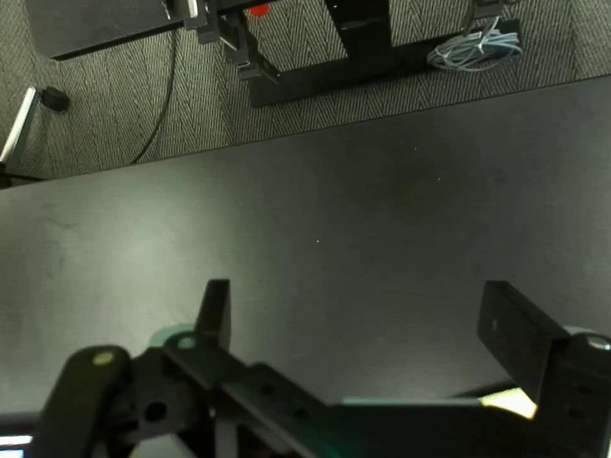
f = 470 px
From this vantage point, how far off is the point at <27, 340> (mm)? 601 mm
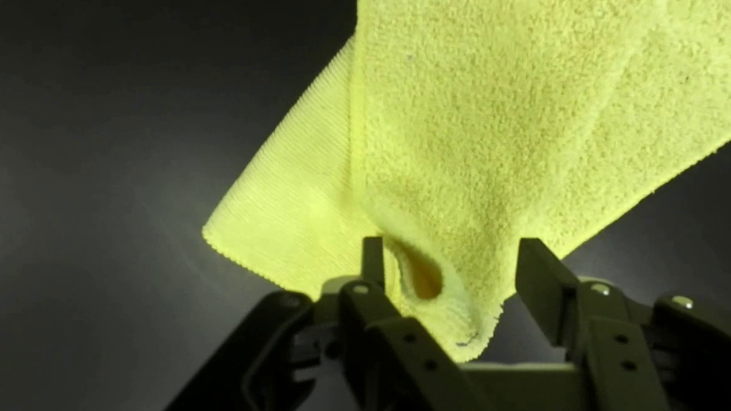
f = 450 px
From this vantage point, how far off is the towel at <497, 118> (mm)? 178 mm
